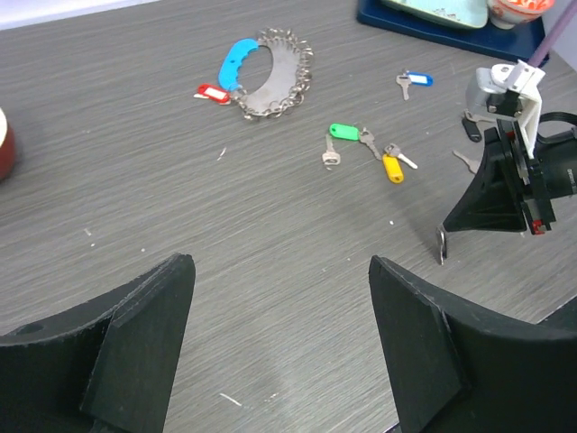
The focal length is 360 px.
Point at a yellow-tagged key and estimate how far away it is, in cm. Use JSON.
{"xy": [391, 164], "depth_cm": 49.2}
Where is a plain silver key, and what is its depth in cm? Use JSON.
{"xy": [403, 80], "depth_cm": 57.2}
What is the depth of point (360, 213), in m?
0.457
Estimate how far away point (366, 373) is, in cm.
37.4
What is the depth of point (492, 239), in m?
0.467
